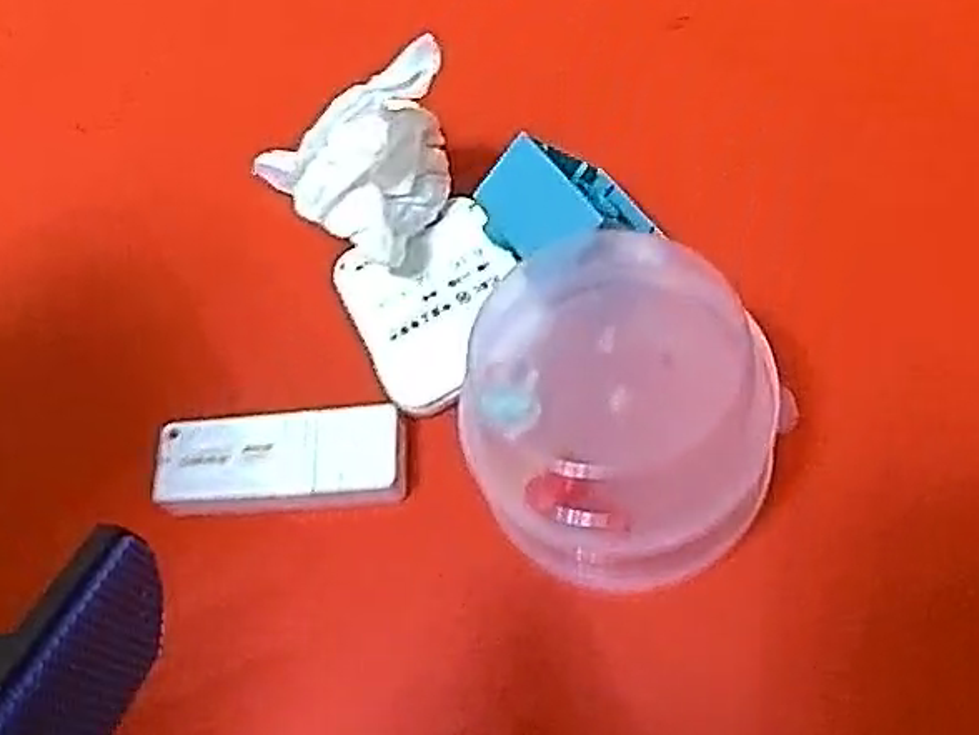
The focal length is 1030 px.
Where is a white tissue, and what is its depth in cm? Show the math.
Pixel: (368, 170)
Edges: (337, 96), (433, 222)
Size in pixels = √((433 − 337)² + (222 − 96)²) = 158 px
Actual size ≈ 3.7 cm
Depth = focal length × actual size / size in pixels = 1030 × 3.7 / 158 = 24.1 cm
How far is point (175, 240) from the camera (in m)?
0.264
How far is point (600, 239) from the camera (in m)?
0.191
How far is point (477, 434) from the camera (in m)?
0.189
